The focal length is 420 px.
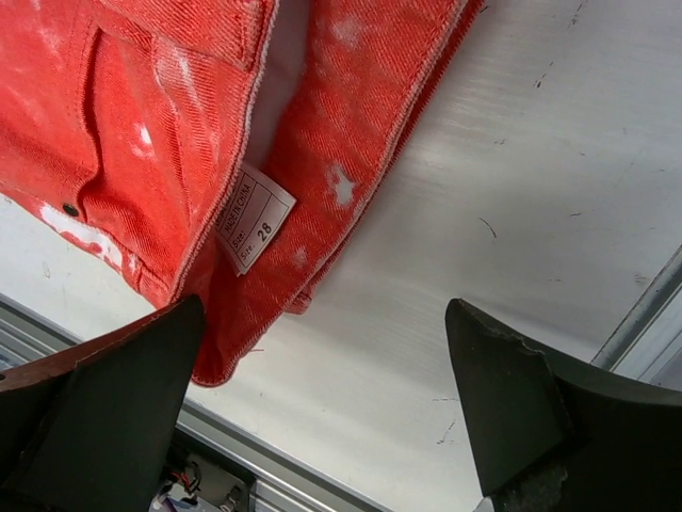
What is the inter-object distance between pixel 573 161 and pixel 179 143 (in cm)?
12.4

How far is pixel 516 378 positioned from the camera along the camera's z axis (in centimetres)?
9.2

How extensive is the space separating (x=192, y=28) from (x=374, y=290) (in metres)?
0.115

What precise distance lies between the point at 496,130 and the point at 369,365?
122 mm

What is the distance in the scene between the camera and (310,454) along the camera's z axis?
0.266 metres

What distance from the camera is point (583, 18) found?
0.106 m

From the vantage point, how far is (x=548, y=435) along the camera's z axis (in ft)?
0.255

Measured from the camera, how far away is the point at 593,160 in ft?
0.395

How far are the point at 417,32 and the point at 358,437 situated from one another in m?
0.205

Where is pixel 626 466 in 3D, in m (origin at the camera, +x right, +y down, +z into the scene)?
(0.040, 0.029, 0.058)

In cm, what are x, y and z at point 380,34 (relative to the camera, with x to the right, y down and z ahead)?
(1.0, -5.7, 10.5)

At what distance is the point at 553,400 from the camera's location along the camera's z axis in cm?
7.6

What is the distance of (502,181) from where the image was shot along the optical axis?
134mm

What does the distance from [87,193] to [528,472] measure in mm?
199

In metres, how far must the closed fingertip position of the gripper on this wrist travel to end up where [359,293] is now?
0.036

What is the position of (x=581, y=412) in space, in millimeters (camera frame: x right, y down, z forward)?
(39, 24, 67)

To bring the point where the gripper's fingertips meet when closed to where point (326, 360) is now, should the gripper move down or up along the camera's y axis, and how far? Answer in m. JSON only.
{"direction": "down", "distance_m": 0.033}

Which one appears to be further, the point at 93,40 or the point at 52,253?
the point at 52,253

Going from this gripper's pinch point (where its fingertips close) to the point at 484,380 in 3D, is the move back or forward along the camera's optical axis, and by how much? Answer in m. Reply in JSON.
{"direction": "back", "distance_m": 0.037}

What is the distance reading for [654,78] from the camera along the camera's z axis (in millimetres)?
106

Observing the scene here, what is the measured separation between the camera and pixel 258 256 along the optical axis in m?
0.157

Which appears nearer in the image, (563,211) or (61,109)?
(563,211)

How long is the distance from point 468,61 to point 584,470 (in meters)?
0.107

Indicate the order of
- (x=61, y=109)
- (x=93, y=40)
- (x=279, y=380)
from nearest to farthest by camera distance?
1. (x=93, y=40)
2. (x=61, y=109)
3. (x=279, y=380)

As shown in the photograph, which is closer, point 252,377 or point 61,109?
point 61,109

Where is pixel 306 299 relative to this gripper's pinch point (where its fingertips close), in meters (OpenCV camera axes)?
(-0.008, -0.001, 0.026)

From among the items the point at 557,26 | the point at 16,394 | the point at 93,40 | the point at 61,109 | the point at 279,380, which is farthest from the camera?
the point at 279,380
